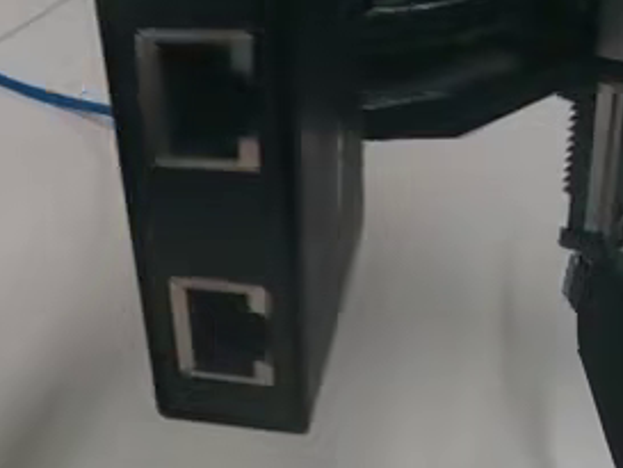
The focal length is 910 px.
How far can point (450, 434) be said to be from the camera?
322mm

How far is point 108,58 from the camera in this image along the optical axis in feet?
0.349

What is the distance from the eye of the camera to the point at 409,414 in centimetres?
32.1

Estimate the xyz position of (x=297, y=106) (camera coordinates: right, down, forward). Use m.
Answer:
(-0.002, -0.015, 0.108)

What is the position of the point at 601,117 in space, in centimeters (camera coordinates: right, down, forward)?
(5.4, -2.2, 17.7)

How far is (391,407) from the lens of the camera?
32.0 cm

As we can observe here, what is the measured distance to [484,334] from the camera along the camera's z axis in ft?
1.224

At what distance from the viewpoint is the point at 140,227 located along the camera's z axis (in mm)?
116

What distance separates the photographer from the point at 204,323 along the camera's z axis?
122 millimetres

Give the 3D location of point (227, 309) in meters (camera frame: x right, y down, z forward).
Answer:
(-0.012, 0.010, 0.121)

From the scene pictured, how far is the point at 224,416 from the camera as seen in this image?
0.131m

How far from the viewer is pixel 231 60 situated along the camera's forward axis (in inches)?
4.12
